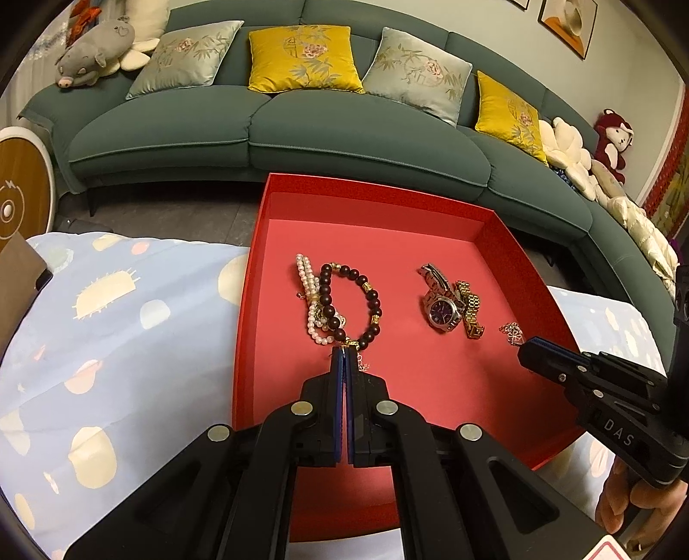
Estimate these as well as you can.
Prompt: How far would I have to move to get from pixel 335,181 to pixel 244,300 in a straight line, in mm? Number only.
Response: 142

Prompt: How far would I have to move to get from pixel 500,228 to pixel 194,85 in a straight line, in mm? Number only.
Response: 1046

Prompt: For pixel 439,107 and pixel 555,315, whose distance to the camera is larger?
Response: pixel 439,107

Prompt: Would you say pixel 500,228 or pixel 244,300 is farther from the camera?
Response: pixel 500,228

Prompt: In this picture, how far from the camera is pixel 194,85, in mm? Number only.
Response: 631

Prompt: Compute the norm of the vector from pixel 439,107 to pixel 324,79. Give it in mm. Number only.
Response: 456

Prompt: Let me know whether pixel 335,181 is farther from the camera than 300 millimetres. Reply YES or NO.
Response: NO

